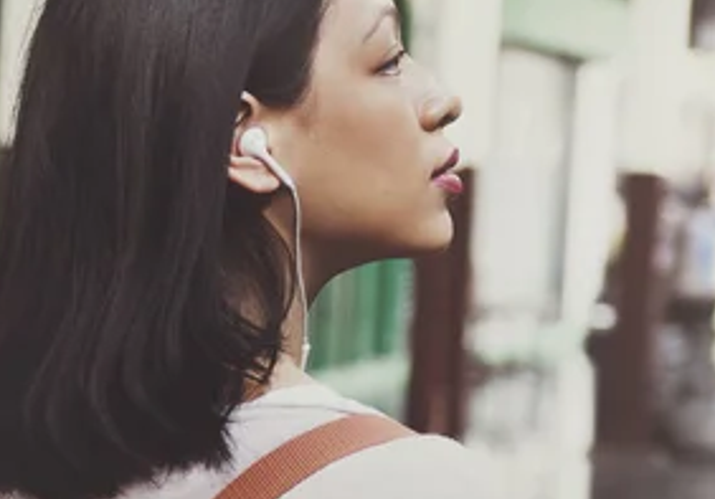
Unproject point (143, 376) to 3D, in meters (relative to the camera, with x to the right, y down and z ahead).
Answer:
(-0.12, 0.07, 1.25)

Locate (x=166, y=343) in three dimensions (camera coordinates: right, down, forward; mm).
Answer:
(-109, 54, 1257)

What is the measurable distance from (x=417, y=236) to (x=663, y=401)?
10147 mm

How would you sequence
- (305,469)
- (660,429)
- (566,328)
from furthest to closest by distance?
1. (566,328)
2. (660,429)
3. (305,469)

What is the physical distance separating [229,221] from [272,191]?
32mm

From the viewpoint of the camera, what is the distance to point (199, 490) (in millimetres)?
1233

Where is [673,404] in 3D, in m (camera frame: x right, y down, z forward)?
(1.63, 0.80, 11.27)

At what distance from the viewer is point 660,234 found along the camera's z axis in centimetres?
1171

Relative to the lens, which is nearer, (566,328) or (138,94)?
(138,94)

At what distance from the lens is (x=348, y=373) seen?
1343cm

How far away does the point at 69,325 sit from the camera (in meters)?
1.30

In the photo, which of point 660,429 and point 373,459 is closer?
point 373,459

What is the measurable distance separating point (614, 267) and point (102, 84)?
476 inches

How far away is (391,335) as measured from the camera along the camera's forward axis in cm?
1451

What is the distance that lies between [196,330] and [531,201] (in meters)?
16.2

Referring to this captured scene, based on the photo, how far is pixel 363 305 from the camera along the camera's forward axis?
1378 centimetres

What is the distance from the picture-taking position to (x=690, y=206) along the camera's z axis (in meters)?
13.7

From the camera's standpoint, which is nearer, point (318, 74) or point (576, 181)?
point (318, 74)

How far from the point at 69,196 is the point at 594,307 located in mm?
17743

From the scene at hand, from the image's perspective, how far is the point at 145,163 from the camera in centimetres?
128

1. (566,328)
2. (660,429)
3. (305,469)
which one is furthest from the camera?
(566,328)

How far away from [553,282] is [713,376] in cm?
656

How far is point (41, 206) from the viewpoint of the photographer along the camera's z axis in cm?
134
